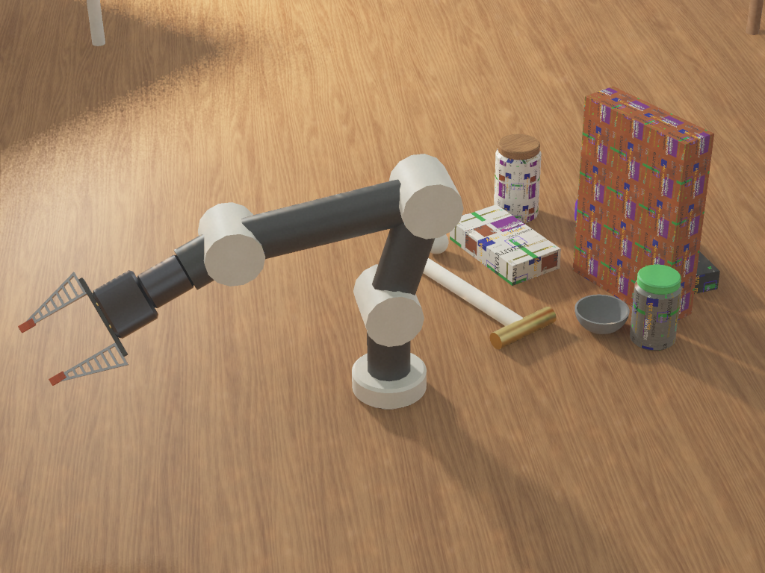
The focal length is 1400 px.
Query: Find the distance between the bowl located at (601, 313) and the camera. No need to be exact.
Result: Around 7 feet
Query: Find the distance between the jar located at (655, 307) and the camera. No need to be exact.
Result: Around 7 feet
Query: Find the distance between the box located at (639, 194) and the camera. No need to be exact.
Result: Around 7 feet
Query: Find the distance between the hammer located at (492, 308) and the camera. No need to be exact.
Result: Around 7 feet
